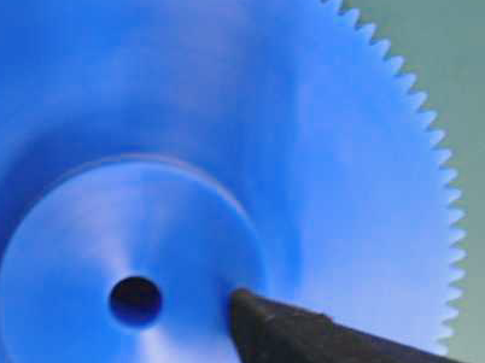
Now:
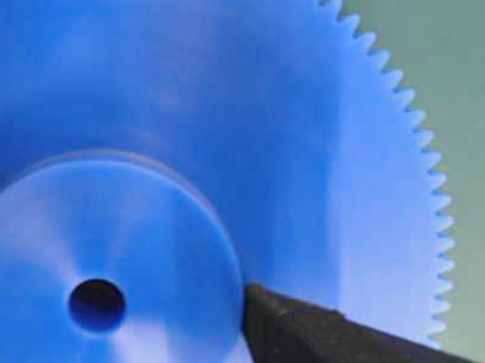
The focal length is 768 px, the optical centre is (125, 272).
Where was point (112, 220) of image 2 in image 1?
[152, 225]
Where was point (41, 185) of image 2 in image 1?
[88, 189]
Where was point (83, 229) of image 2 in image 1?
[124, 233]
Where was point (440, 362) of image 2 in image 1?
on the gripper
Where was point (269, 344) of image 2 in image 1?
on the gripper
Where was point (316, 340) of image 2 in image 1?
on the gripper
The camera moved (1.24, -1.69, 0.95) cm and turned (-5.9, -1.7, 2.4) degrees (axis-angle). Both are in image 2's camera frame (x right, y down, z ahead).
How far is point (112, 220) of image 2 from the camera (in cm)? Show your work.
Same point in image 1: (152, 225)
Lens distortion: small
With the camera's turn undone = (152, 225) rotated by (5.9, 1.7, -2.4) degrees = (172, 143)
Shift in y = 143 - 220 = -77 px
Pixels from centre = 143 - 272 = -129 px
Depth = (focal length * move down - pixels from centre * move ahead) / shift = (768 * (-1.69) - (-129) * 0.95) / (-77) = (-1297.92 - (-122.55)) / (-77) = -1175.37 / (-77) = 15.3 cm
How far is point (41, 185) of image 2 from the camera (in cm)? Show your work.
Same point in image 1: (88, 189)
Lens distortion: small
With the camera's turn undone = (88, 189) rotated by (5.9, 1.7, -2.4) degrees = (105, 109)
Shift in y = 109 - 185 = -76 px
Pixels from centre = 109 - 272 = -163 px
Depth = (focal length * move down - pixels from centre * move ahead) / shift = (768 * (-1.69) - (-163) * 0.95) / (-76) = (-1297.92 - (-154.85)) / (-76) = -1143.07 / (-76) = 15.0 cm
